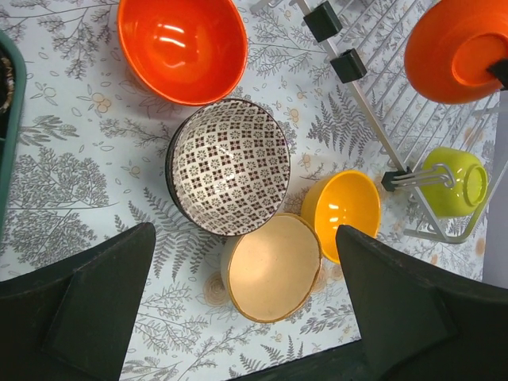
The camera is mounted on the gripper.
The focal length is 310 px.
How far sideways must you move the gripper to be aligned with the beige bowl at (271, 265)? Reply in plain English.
Probably 0.028 meters to the right.
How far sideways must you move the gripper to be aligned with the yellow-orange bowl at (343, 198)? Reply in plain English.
Probably 0.122 meters to the right.
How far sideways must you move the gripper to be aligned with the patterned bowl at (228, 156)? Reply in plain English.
Probably 0.019 meters to the left.
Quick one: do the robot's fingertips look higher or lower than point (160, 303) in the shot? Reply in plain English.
In the shot, the robot's fingertips appear higher than point (160, 303).
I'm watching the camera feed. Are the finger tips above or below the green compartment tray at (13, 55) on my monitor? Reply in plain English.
The finger tips appear below the green compartment tray at (13, 55) in the picture.
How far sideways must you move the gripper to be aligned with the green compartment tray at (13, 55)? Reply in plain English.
Probably 0.135 meters to the left.
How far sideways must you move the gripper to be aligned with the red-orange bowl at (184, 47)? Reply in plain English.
Probably 0.058 meters to the left.
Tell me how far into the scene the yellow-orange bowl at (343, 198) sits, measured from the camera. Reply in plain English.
The camera is 0.397 meters from the yellow-orange bowl at (343, 198).
